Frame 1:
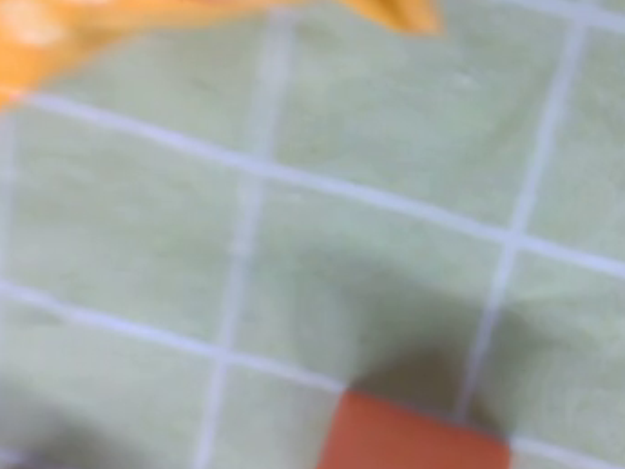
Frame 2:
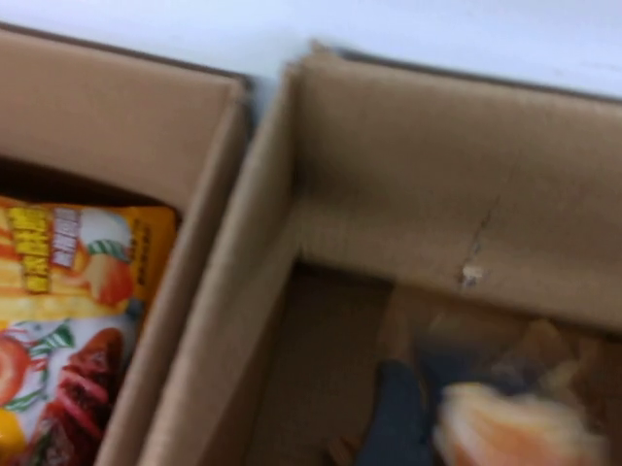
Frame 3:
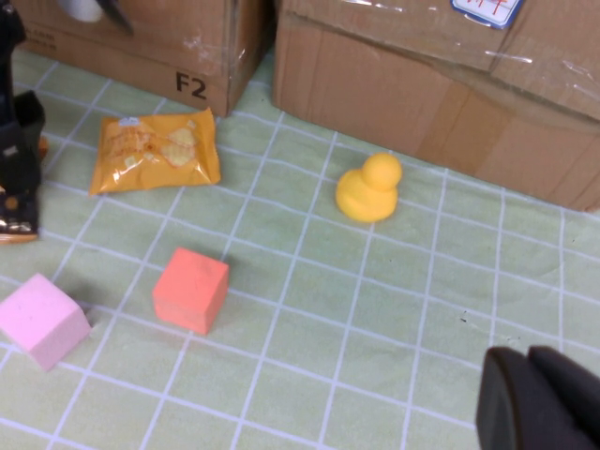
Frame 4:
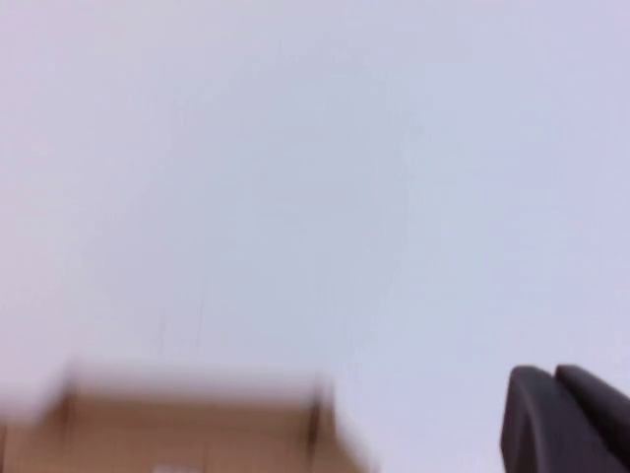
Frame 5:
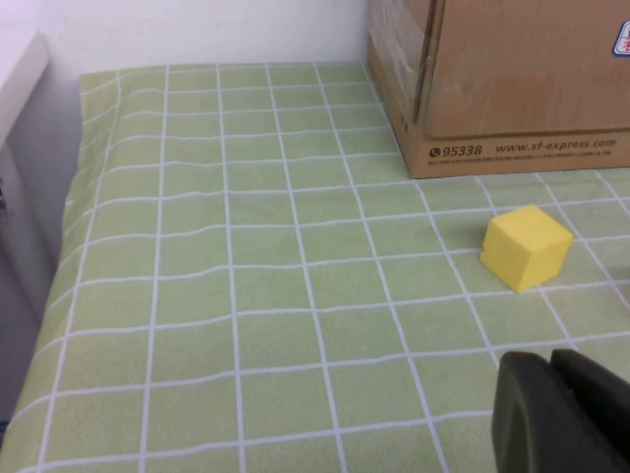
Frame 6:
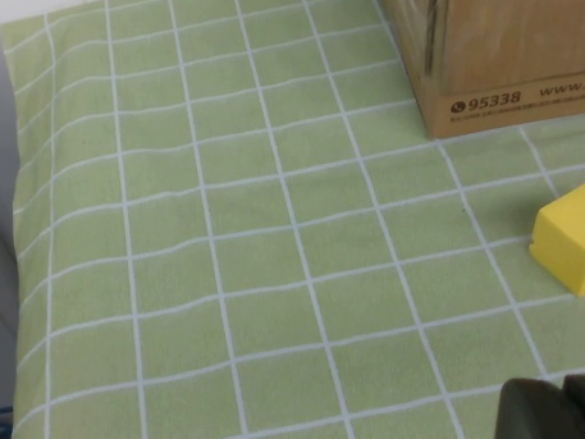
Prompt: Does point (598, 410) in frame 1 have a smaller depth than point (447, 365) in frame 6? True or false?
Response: True.

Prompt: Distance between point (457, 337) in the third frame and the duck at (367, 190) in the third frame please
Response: 12.0 cm.

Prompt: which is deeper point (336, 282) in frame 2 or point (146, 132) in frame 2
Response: Point (336, 282) in frame 2.

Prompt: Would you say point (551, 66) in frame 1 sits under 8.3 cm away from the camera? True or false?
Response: False.

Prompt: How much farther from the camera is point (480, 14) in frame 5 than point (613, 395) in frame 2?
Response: 5.1 cm.

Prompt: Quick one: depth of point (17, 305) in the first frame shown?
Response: 21.9 cm.

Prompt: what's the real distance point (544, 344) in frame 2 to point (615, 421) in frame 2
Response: 5.3 cm.

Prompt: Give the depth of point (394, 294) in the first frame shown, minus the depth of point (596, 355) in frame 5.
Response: -14.2 cm.

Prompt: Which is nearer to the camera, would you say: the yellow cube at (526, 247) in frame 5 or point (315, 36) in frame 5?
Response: The yellow cube at (526, 247) in frame 5.

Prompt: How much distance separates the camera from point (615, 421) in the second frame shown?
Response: 31.8 cm.

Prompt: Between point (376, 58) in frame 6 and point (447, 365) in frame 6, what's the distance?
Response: 24.2 cm.

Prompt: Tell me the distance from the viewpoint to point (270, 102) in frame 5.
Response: 56.1 cm.

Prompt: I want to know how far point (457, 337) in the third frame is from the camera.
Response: 38.7 cm.

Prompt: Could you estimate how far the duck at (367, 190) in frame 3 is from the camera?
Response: 41.5 cm.

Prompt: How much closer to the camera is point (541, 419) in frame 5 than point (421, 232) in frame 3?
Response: 34.6 cm.

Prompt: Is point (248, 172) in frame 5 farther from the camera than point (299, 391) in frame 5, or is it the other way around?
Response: Point (248, 172) in frame 5.

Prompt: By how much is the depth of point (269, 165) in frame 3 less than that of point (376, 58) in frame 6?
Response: 9.3 cm.

